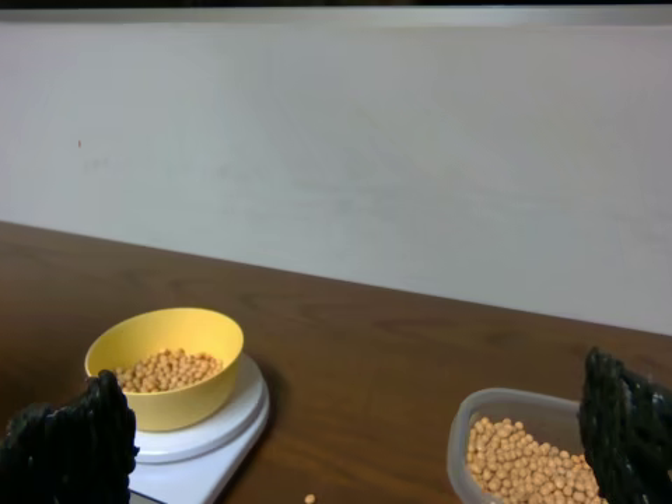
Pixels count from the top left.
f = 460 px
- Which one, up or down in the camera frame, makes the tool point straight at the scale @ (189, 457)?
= down
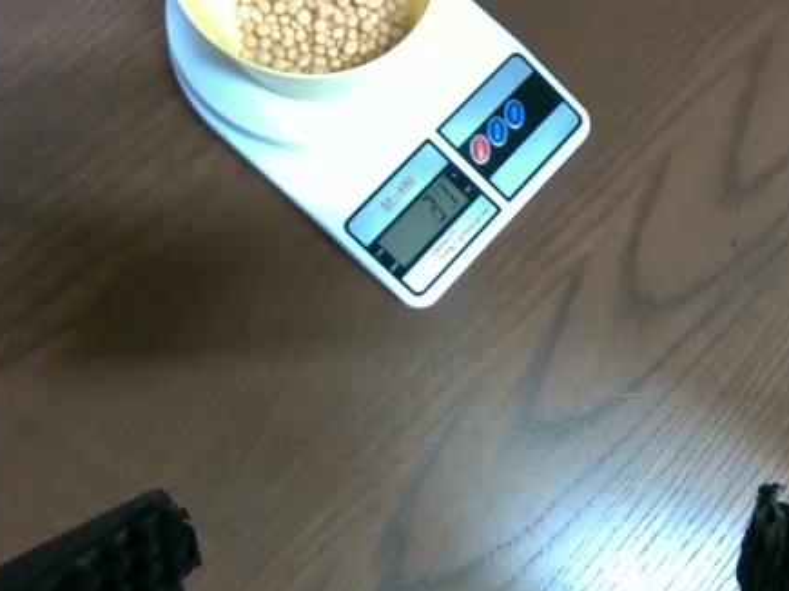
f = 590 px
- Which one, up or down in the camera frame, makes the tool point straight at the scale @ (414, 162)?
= up
